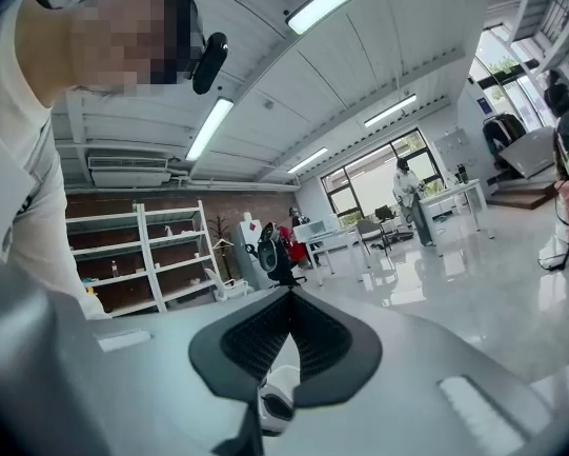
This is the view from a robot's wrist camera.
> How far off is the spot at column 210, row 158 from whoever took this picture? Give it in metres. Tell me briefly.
2.89 meters from the camera.
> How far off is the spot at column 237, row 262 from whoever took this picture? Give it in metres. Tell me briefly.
3.54 meters from the camera.
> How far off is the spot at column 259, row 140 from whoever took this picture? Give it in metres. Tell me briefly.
2.85 meters from the camera.
